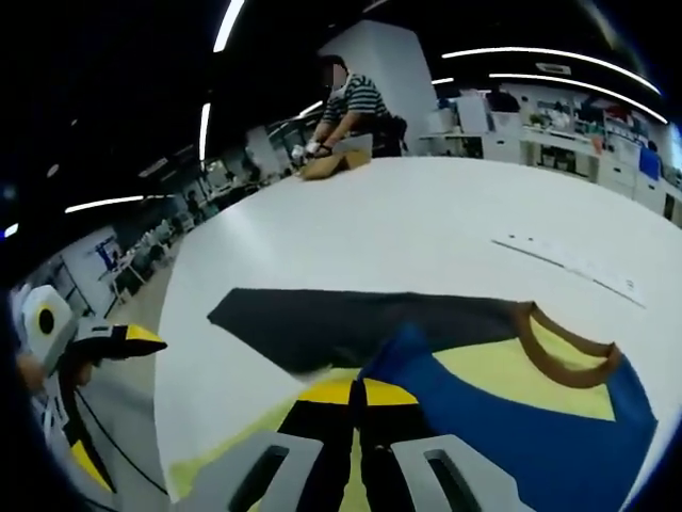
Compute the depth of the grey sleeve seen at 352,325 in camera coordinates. Looks like 0.246 metres.
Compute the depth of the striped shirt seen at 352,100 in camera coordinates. Looks like 1.062 metres.
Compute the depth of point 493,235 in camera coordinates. Looks like 0.310 metres.
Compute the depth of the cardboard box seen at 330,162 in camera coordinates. Looks like 0.981 metres.
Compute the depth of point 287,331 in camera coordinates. Looks like 0.266 metres.
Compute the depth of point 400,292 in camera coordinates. Looks like 0.269 metres.
